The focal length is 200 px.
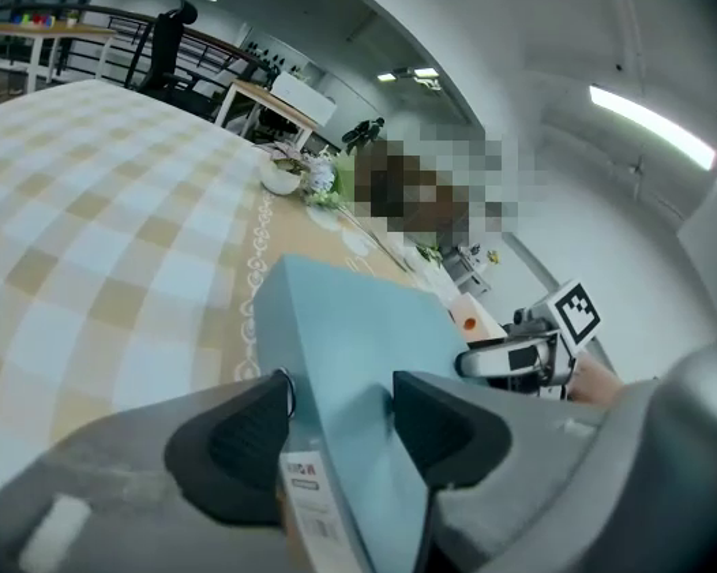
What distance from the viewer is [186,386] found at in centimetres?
8.9

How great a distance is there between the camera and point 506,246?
2.644 meters

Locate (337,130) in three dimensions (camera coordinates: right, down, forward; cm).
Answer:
(-51.3, -440.2, 487.6)

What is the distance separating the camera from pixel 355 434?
90 millimetres

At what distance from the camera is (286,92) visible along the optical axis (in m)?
1.338

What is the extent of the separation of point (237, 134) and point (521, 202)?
3.969 meters

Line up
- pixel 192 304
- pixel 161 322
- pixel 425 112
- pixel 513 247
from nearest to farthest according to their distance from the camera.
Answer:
pixel 161 322 → pixel 192 304 → pixel 513 247 → pixel 425 112

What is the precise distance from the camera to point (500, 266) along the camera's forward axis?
2667mm

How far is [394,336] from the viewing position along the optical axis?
158 mm

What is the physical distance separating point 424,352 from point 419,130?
214.40 inches

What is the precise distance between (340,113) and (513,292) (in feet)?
19.155

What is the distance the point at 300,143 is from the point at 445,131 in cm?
379.7

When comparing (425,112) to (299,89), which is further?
(425,112)

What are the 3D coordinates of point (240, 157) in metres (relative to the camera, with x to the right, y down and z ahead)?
(-0.200, -0.221, 0.280)

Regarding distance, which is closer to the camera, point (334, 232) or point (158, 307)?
point (158, 307)

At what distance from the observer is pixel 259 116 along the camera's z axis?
2110mm

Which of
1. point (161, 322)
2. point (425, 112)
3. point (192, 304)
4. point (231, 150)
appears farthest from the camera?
point (425, 112)

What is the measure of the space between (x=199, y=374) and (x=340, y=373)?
0.279ft

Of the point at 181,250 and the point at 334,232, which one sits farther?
the point at 334,232

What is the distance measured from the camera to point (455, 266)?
3215 millimetres

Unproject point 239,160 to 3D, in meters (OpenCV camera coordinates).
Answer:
(-0.196, -0.210, 0.273)

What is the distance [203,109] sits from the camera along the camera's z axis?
3.358 feet

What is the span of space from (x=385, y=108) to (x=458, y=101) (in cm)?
360.9
